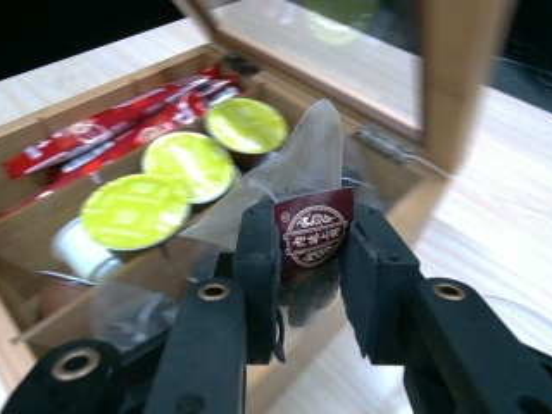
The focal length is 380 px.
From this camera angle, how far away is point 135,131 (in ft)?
0.789

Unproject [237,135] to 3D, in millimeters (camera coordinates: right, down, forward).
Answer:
(-25, -46, 242)

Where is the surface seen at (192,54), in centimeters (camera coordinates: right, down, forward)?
(-6.9, -12.6, 30.8)

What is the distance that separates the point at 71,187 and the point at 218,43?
170 millimetres

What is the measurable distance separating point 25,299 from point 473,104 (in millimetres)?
260

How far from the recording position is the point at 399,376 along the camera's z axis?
0.219 metres

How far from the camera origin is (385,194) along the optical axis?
247 millimetres

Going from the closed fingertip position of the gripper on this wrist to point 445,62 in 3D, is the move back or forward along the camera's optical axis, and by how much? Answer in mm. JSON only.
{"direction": "forward", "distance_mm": 28}

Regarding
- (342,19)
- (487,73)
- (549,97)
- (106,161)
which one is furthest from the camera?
(549,97)

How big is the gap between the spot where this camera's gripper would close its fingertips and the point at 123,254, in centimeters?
10.8

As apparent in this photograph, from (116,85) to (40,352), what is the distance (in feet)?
0.631

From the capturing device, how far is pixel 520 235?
29.2cm

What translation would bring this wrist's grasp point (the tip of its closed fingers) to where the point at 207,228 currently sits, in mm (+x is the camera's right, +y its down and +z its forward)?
(-30, 0, 3)

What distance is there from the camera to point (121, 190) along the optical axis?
0.652ft

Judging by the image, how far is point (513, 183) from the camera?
330mm

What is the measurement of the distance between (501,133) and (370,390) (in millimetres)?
298

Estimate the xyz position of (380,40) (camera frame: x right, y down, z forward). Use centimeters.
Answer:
(4.7, -7.5, 16.7)

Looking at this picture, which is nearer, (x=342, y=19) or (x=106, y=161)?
(x=342, y=19)

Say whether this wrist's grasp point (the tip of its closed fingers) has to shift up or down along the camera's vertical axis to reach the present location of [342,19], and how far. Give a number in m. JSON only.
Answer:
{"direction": "up", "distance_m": 0.096}

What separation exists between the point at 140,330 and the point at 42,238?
9.6cm

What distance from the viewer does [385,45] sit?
0.167 m

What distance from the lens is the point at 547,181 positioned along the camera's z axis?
0.333 m

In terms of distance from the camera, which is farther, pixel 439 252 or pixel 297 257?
pixel 439 252

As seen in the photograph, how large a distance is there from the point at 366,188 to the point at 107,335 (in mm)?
160

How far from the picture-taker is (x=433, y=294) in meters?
0.069

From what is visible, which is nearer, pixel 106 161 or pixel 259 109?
pixel 106 161

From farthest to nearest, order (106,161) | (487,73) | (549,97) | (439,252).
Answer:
(549,97) > (439,252) > (106,161) > (487,73)
